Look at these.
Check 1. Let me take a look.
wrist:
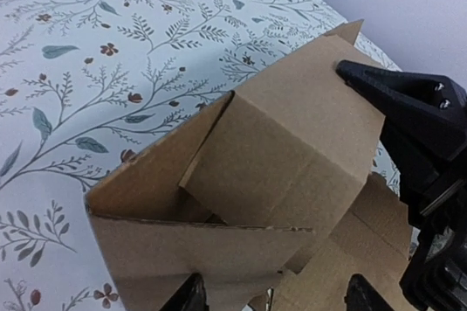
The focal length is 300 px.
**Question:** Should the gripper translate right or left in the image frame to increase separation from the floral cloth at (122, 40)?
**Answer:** Right

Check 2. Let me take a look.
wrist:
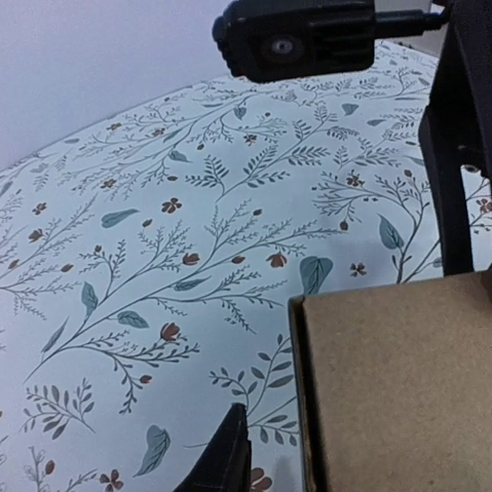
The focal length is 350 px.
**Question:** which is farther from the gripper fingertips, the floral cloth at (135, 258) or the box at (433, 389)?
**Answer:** The floral cloth

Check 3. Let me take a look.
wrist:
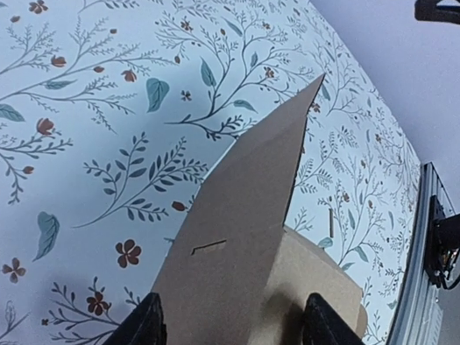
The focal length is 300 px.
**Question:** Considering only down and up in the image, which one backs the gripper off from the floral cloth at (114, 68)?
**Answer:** Down

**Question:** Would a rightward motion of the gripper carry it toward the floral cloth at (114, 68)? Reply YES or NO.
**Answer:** NO

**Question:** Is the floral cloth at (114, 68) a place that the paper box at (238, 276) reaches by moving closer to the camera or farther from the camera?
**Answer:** Farther

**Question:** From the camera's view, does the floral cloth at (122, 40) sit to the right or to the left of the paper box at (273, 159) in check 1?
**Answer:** Left

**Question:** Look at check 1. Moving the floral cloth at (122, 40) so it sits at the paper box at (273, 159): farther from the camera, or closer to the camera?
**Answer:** Closer

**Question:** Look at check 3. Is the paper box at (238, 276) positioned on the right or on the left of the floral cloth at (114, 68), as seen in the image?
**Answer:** Right

